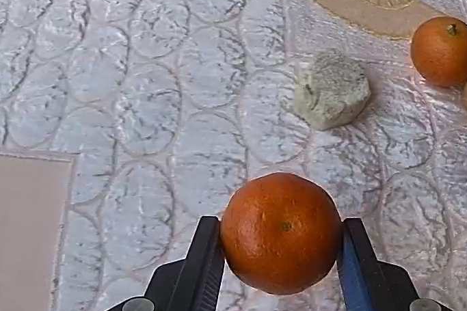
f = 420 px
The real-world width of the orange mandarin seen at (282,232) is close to 3 centimeters.
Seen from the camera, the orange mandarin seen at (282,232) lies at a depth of 11 centimeters.
